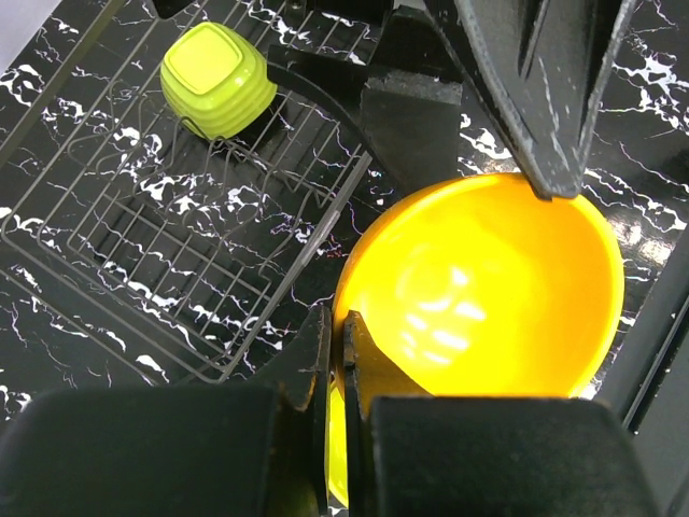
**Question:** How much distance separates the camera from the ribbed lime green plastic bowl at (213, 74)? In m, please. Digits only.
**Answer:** 0.373

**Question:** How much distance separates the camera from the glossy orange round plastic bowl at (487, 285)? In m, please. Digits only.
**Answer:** 0.180

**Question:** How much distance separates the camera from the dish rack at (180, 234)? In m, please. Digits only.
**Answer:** 0.421

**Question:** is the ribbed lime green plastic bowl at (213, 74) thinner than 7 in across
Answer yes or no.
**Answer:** yes

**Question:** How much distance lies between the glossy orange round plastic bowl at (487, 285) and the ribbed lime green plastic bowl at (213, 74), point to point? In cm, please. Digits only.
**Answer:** 31.8

